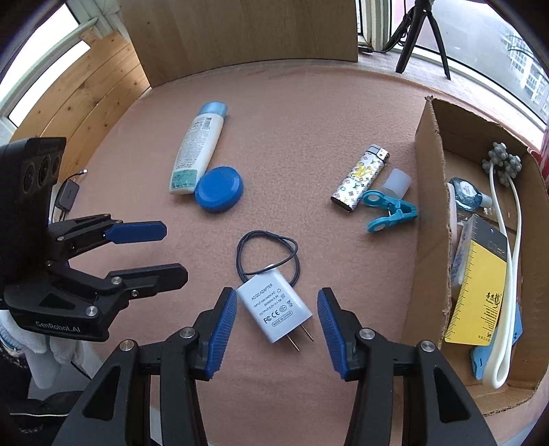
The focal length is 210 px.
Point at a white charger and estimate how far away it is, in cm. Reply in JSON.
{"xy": [277, 308], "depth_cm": 13.8}
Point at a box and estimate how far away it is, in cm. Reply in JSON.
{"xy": [439, 144], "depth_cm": 11.1}
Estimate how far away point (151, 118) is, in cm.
33.2
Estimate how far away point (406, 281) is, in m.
0.14
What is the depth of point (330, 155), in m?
0.20
